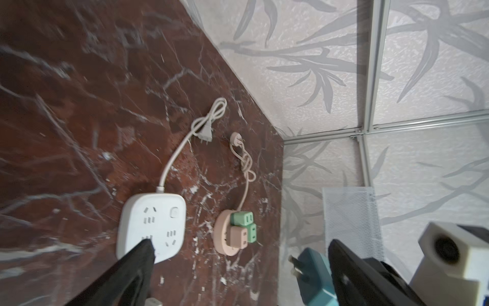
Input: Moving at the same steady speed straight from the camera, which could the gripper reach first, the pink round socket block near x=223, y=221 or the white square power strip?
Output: the white square power strip
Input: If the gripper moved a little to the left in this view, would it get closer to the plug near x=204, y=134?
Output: yes
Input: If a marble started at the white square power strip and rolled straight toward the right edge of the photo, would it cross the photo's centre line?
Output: yes
